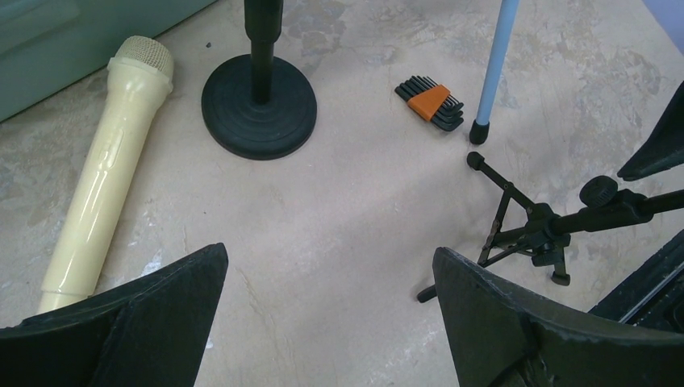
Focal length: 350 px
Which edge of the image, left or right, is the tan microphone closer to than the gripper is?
left
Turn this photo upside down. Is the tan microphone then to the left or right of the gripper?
right
